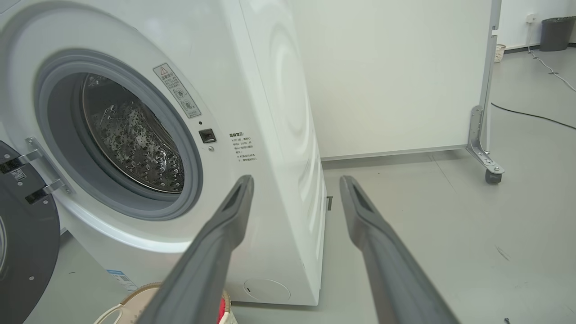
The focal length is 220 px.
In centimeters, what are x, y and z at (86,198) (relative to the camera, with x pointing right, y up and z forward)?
(-42.4, -7.5, 45.5)

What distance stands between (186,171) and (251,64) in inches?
7.89

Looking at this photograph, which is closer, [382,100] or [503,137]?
[382,100]

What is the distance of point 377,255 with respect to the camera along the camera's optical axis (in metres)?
0.068

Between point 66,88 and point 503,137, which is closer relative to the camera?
point 66,88

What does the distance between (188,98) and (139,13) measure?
0.344 feet

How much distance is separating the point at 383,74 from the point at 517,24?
2.582 m

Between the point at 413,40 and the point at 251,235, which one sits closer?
the point at 251,235

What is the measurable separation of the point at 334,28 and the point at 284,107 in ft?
1.578

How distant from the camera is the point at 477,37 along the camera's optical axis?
628mm

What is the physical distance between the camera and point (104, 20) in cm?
25.6

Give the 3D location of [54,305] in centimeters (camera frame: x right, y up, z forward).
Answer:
(-75.7, -46.4, 67.0)

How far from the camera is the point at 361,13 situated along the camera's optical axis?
2.162ft

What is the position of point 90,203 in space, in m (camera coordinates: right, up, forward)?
(-0.420, -0.086, 0.461)

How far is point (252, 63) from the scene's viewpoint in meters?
0.274

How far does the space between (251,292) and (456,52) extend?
894 mm

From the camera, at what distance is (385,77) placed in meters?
0.748

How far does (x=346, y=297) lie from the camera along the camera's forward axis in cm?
51.5

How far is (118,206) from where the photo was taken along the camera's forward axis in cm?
44.7

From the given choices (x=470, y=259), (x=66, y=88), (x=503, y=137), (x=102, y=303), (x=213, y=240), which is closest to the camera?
(x=213, y=240)

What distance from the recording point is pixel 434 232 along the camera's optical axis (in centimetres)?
61.4

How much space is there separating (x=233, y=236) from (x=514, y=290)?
66.7 cm

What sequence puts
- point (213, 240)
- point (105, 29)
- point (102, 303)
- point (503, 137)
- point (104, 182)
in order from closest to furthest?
point (213, 240) → point (105, 29) → point (104, 182) → point (102, 303) → point (503, 137)
